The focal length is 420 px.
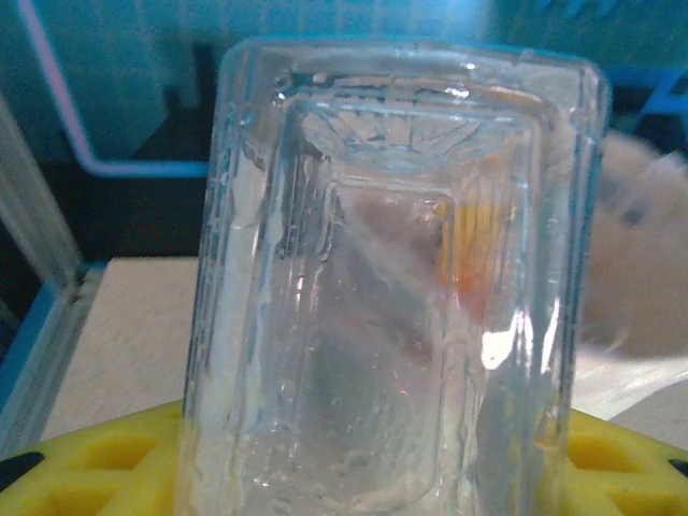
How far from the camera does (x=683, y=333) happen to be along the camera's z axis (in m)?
0.27

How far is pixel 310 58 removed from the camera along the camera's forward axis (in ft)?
0.22

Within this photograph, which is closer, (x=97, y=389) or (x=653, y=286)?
(x=653, y=286)

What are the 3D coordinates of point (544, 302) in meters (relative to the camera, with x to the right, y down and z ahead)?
(0.032, 0.007, 0.066)

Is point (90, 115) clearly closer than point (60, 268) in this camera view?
Yes

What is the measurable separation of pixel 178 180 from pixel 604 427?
1.736 feet

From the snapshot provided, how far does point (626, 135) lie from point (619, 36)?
144mm

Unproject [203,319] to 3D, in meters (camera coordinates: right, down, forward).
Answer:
(-0.022, 0.010, 0.065)

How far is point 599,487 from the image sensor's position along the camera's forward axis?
0.06 metres

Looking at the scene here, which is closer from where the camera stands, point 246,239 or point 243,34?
point 246,239

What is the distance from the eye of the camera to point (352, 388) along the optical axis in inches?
2.51

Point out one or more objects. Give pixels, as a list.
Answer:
- clear bottle (387, 280)

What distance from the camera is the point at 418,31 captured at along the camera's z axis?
0.43 m

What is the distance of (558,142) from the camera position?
6.7 centimetres

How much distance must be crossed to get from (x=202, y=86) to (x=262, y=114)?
1.420 feet

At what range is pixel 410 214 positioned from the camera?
0.07 metres

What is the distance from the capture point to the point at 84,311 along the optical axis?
0.54 meters

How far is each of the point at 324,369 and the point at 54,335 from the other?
1.856 ft
